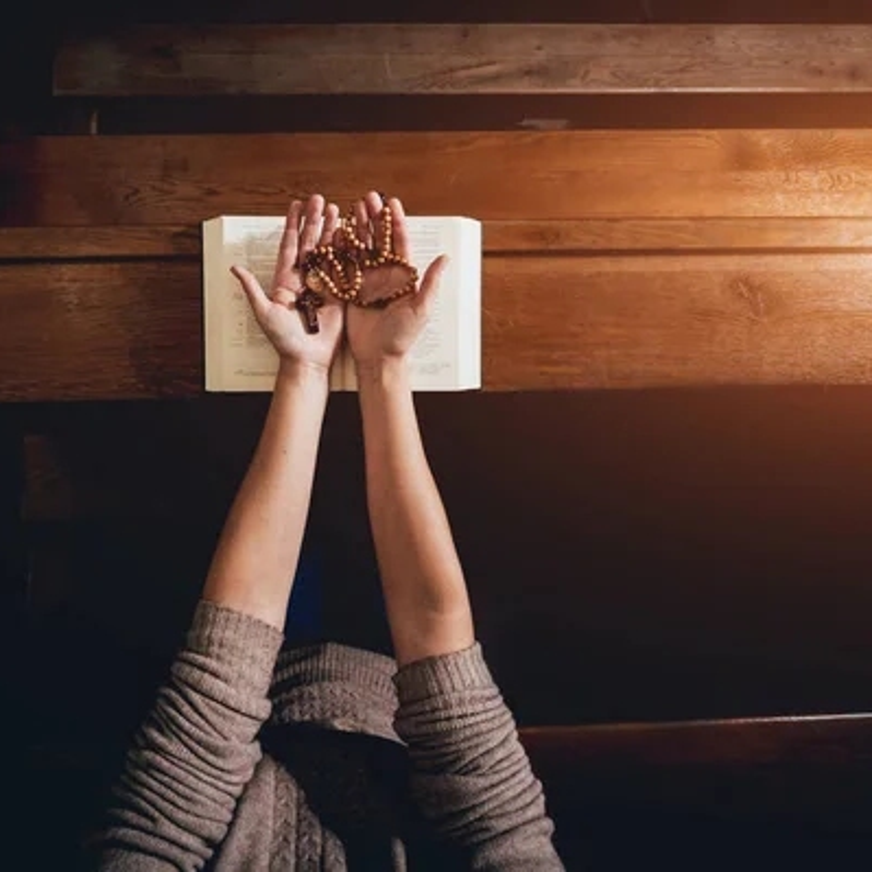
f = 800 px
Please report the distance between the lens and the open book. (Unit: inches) ~32.4 inches.
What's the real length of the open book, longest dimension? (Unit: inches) ~11.0 inches.
